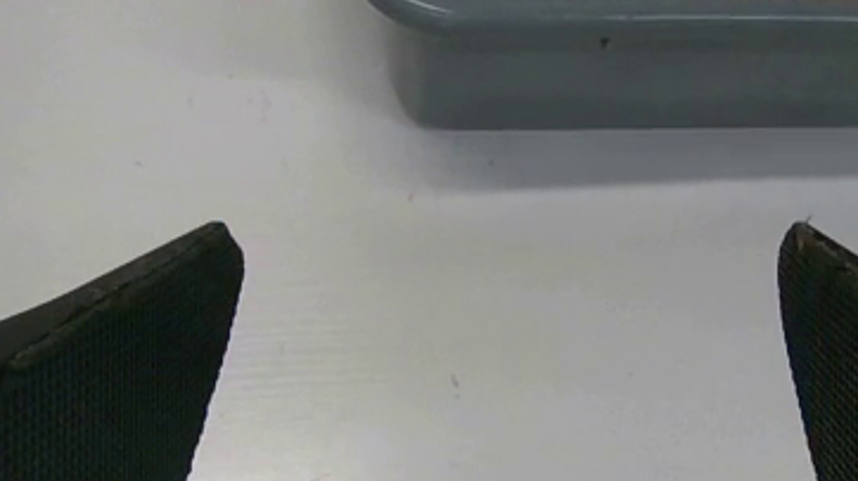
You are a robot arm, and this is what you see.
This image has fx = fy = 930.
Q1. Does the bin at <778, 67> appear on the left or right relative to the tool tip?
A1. right

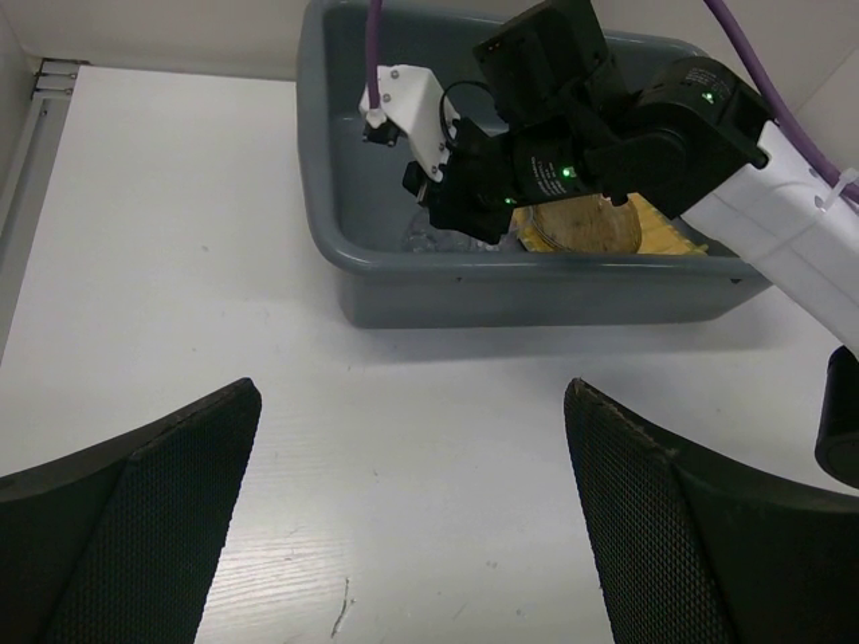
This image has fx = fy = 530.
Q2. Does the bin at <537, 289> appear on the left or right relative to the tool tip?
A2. right

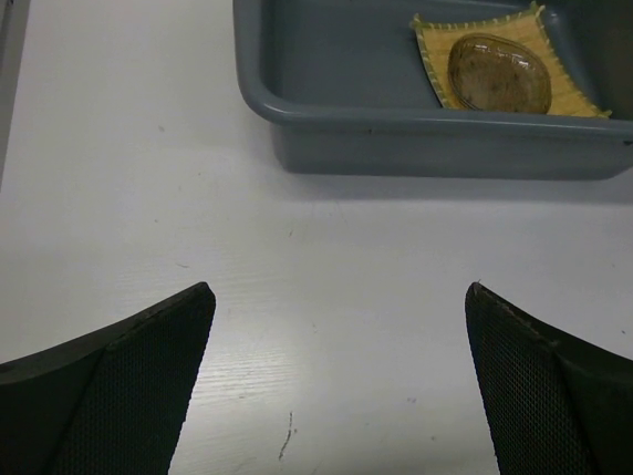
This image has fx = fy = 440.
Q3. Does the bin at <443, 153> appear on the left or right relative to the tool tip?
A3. right

